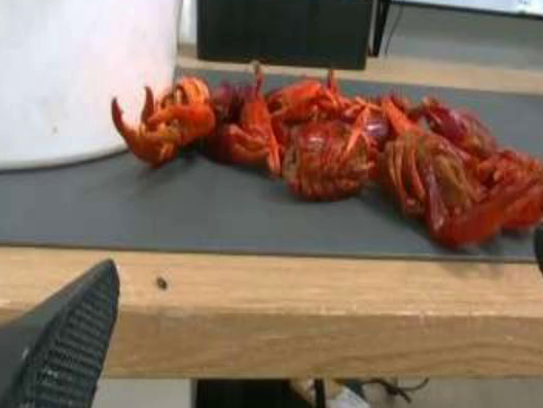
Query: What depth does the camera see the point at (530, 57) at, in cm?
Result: Maybe 305.9 cm.
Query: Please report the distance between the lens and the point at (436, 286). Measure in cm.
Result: About 18.9 cm from the camera.
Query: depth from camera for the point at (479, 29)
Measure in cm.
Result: It's roughly 295.9 cm from the lens.
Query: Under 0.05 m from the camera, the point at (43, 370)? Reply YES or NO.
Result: NO
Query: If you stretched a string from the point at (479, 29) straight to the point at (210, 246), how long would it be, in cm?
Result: Roughly 313.4 cm.
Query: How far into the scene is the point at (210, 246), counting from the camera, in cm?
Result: Approximately 20.1 cm.
